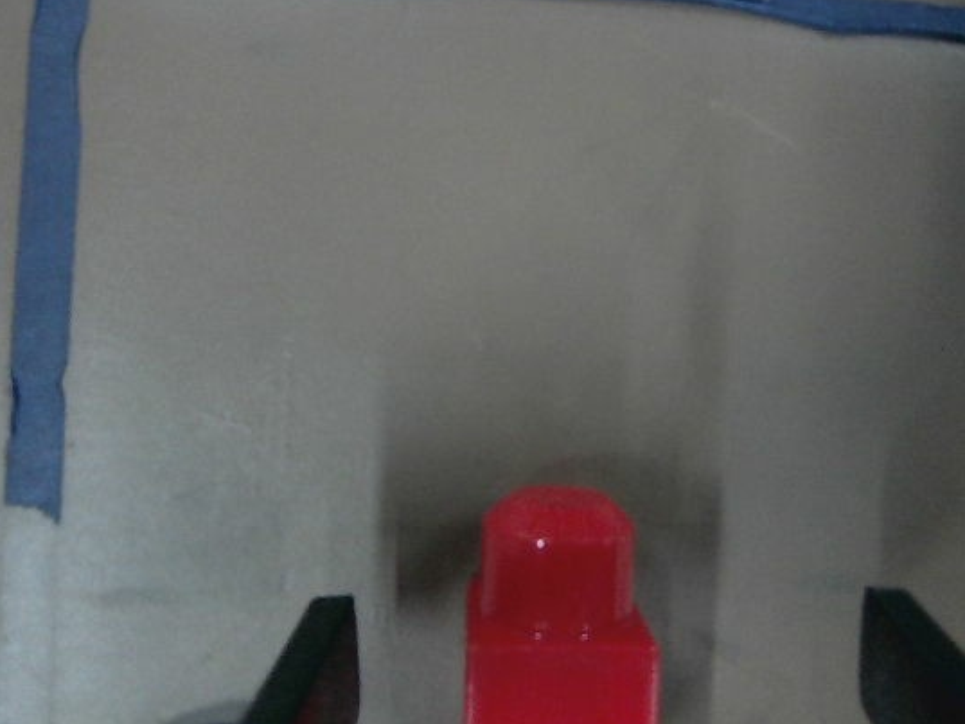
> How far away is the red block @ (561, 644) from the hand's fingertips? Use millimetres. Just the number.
27
